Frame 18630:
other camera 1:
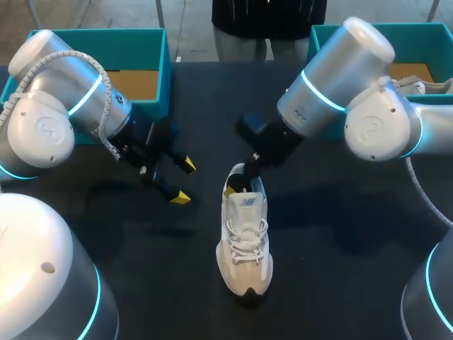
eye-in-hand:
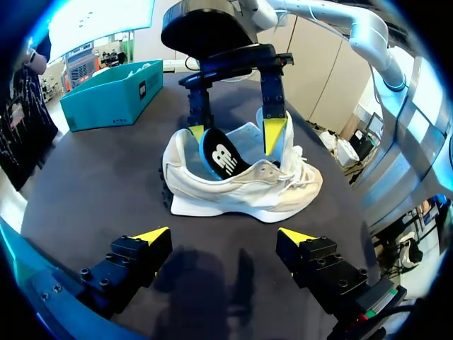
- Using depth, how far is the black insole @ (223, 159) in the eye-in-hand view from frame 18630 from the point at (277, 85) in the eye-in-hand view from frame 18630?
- ~9.9 cm
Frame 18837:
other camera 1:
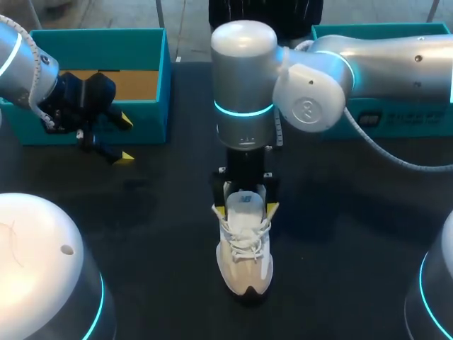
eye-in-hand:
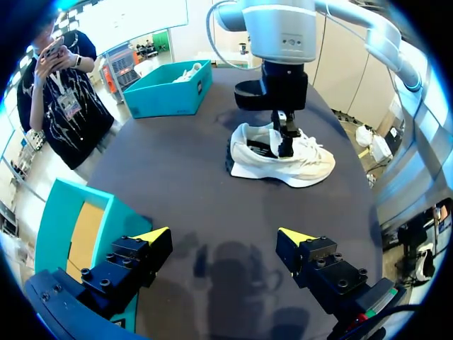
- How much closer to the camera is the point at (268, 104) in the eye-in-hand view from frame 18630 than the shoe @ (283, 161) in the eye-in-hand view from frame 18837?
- 16.9 cm
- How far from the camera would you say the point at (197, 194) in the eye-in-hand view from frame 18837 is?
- ~33.8 cm
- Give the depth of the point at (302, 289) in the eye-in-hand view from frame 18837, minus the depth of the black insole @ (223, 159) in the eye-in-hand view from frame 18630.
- 3.3 cm
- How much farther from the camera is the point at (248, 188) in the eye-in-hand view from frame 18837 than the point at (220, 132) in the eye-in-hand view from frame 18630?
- 17.4 cm
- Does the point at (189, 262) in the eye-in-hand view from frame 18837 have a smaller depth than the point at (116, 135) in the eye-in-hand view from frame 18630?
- yes
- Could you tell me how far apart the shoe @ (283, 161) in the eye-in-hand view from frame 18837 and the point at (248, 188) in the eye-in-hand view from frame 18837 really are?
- ~10.1 cm
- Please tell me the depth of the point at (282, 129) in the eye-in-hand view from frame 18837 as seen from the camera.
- ~21.5 cm
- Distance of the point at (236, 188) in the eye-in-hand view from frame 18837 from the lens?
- ~34.6 cm
